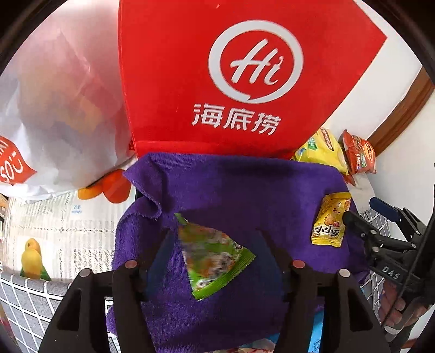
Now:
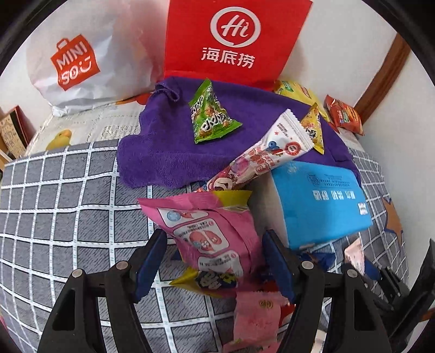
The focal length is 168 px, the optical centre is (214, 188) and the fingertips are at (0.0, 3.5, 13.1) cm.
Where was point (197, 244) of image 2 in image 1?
out of view
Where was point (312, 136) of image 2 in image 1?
[334, 235]
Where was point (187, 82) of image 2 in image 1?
[172, 164]
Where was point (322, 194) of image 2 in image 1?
out of view
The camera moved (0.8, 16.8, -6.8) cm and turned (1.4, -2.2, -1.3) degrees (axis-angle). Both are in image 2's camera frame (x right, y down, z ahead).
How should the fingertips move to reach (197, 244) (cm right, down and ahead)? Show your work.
Same point in image 1: out of view, so can't triangulate
Depth by eye ≈ 9.4 cm
Right of the camera ≈ -1.0 cm
Down from the camera ≈ 3.3 cm
Offset = (right, down, depth) − fingertips = (-1.0, 3.3, 9.4) − (0.0, 3.5, 13.1) = (-1.0, -0.2, -3.7) cm
If I closed now, would that point be between the fingertips? maybe
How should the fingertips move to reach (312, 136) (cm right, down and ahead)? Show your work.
Same point in image 1: (334, 235)
Lens distortion: too large to triangulate
Depth by eye ≈ 24.9 cm
Right of the camera ≈ 17.4 cm
Down from the camera ≈ -9.2 cm
Offset = (right, down, depth) − fingertips = (17.4, -9.2, 24.9) − (0.0, 3.5, 13.1) = (17.4, -12.7, 11.8) cm
If I closed now, would that point be between the fingertips? no
